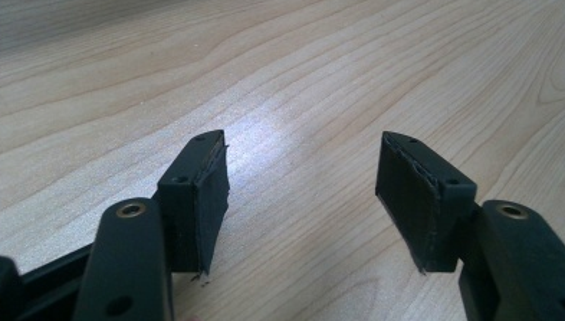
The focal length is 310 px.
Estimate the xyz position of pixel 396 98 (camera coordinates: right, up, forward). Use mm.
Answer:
(62, 34, 170)

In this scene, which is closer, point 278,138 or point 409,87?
point 278,138

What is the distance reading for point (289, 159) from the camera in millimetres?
136

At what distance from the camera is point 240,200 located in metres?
0.123

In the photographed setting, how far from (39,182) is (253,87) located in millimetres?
90

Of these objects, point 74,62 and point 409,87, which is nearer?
point 74,62

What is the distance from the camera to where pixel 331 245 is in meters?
0.126

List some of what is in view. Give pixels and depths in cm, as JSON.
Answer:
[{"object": "table", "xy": [324, 52], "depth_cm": 16.8}]

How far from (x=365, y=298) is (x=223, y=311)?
5.5 cm

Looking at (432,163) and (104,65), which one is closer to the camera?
(432,163)

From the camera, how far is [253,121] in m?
0.138

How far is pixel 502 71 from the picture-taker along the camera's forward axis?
0.690ft

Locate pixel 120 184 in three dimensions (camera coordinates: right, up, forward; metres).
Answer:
(-0.059, -0.009, 0.112)

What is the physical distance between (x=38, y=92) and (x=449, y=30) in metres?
0.235

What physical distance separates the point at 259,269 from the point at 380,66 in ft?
0.422

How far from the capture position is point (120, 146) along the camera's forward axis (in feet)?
0.385

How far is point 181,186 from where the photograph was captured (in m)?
0.072

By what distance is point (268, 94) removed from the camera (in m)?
0.146
